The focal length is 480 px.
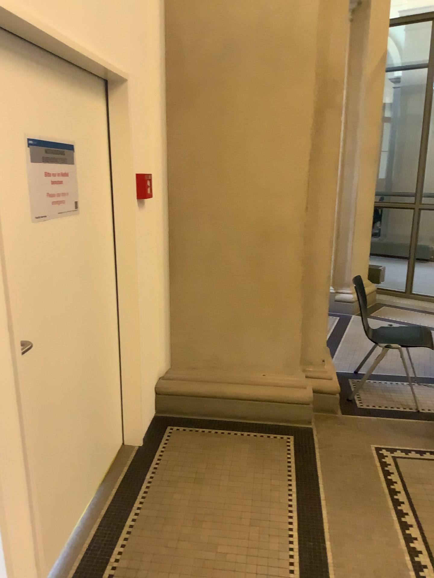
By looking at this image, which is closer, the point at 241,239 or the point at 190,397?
the point at 241,239

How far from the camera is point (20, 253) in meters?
1.53

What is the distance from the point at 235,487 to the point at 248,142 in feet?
6.22

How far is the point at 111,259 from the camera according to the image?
8.25ft

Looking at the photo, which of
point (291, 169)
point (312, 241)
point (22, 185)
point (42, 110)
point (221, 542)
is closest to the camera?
point (22, 185)

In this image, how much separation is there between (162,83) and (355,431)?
7.86 ft

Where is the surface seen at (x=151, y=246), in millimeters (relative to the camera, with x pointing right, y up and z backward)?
(-406, 230, -3014)

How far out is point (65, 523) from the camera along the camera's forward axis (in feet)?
6.72

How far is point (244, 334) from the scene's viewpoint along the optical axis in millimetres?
3070

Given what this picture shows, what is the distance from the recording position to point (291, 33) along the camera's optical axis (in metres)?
2.63

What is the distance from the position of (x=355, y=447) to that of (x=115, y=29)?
2.53 metres

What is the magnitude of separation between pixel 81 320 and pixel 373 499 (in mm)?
1651

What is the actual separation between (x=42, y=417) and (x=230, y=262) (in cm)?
153

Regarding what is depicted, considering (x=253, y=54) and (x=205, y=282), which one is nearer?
(x=253, y=54)

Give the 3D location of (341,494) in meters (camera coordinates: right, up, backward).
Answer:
(0.62, -1.06, -2.39)

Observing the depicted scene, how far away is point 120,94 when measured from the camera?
242 centimetres

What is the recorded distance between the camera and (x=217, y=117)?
2.79 m

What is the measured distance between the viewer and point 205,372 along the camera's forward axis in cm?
315

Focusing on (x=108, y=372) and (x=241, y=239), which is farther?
(x=241, y=239)

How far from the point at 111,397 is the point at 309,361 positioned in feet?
4.34

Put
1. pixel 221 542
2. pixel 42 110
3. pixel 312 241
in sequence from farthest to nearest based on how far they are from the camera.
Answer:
pixel 312 241, pixel 221 542, pixel 42 110

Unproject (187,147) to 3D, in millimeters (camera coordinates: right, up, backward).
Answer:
(-169, 808, -2852)

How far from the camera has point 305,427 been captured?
9.86 ft
